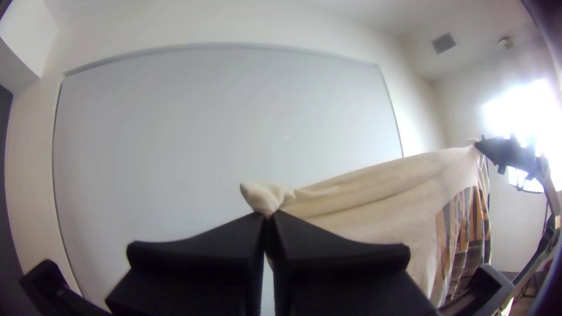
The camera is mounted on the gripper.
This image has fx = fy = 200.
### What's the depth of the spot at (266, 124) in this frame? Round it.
0.76 m

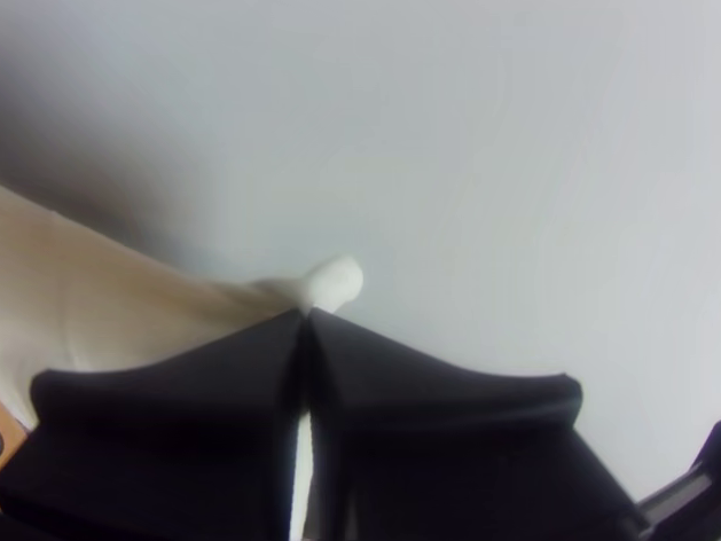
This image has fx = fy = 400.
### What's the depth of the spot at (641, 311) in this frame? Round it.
0.26 m

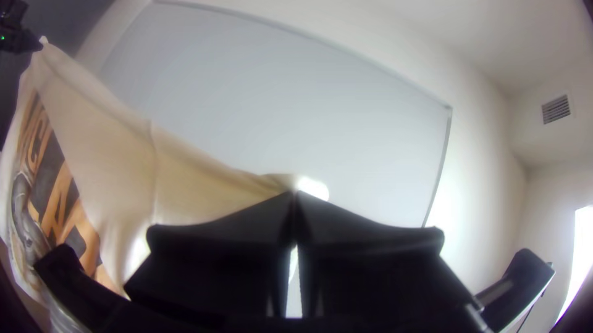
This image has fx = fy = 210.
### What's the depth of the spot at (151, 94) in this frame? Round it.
0.68 m

